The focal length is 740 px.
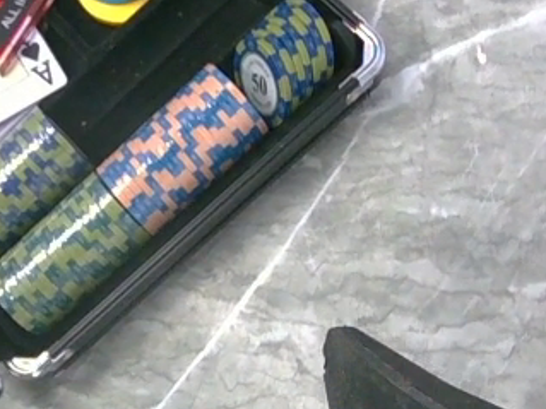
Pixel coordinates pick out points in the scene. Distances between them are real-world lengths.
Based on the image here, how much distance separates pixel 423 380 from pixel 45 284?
22.1 cm

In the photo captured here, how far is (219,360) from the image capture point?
328 mm

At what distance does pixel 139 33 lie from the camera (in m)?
0.351

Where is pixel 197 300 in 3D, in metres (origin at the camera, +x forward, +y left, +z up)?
(0.336, 0.035, -0.044)

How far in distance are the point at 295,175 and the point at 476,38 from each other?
9.7 centimetres

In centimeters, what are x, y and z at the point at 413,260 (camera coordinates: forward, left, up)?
(32.8, -5.7, -2.4)

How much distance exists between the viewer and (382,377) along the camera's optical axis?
11.8 centimetres

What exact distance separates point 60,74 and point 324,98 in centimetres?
12.5

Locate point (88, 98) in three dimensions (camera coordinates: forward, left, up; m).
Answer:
(0.348, 0.089, 0.051)

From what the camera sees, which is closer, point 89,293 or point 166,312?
point 89,293

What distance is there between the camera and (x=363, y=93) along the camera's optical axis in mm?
323

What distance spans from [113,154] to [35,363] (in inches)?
3.78

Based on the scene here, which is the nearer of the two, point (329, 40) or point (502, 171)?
point (329, 40)

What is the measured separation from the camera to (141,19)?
1.133ft

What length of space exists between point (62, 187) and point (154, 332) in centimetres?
7.9

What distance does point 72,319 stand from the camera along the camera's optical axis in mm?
309

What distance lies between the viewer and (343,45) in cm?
31.4

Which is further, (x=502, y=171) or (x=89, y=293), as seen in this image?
(x=502, y=171)

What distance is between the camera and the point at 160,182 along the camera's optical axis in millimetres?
304

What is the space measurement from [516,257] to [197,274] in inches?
5.24

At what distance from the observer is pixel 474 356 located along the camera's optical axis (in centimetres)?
31.6
